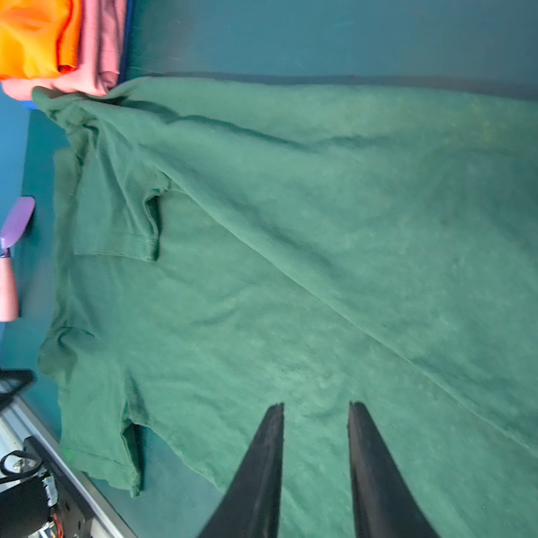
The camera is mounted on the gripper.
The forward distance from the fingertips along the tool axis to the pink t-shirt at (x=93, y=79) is 0.344 metres.
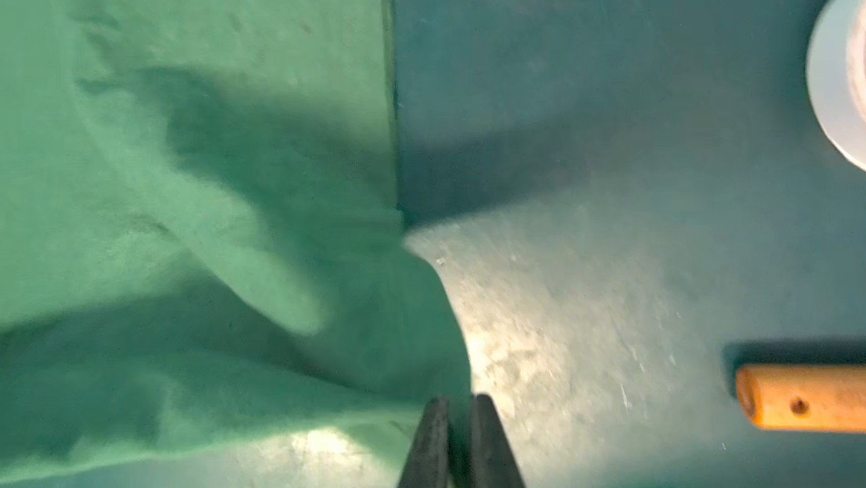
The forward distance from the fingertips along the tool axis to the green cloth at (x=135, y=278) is 0.119 metres.
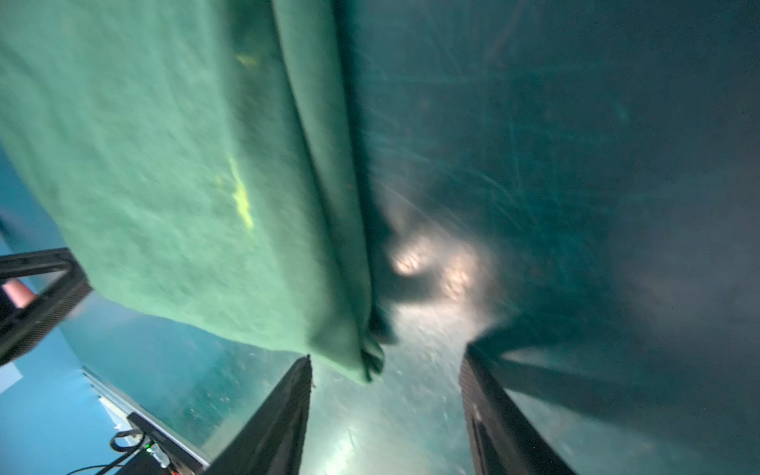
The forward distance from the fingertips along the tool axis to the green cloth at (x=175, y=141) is 0.032 metres.
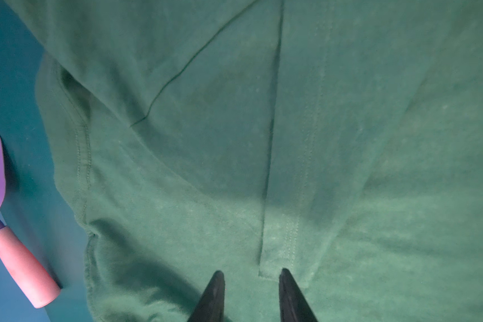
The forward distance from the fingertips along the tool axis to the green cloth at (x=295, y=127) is 0.048 metres.
